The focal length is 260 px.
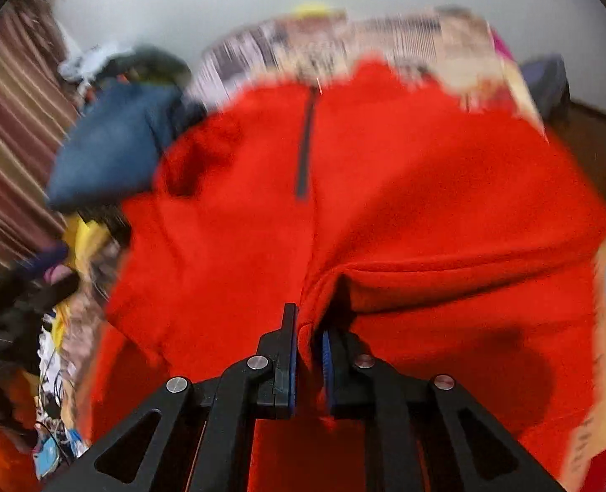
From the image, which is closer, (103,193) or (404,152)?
(404,152)

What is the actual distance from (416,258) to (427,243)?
0.013 meters

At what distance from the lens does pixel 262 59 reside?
1.483ft

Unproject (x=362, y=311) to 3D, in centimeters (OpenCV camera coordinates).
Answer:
(2.7, 3.0, 11.5)

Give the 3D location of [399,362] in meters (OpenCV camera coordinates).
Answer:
(0.042, 0.050, 0.098)

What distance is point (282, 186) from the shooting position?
215mm

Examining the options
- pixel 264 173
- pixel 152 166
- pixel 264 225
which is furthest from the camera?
pixel 152 166

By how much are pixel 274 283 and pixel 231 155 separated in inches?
7.79

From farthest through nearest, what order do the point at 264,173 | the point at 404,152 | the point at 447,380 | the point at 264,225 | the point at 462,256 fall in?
the point at 264,173 > the point at 264,225 > the point at 404,152 > the point at 462,256 > the point at 447,380

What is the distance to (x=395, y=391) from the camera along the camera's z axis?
0.201 ft

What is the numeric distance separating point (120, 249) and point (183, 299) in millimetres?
352

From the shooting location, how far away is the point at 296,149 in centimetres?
22.2

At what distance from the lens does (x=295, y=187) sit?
0.206 meters

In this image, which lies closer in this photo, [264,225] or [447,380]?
[447,380]

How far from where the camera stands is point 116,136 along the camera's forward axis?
30.1 centimetres

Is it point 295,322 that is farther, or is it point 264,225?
point 264,225

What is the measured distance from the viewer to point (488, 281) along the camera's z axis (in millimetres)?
95

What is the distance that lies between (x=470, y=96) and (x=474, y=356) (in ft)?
1.306

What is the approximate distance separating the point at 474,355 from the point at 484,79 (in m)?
0.486

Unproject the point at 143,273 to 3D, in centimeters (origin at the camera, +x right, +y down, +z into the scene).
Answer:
(-18.3, 3.1, 25.7)

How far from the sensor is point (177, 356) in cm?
16.9

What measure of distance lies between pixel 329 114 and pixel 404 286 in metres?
0.168

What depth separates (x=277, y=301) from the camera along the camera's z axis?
0.513ft
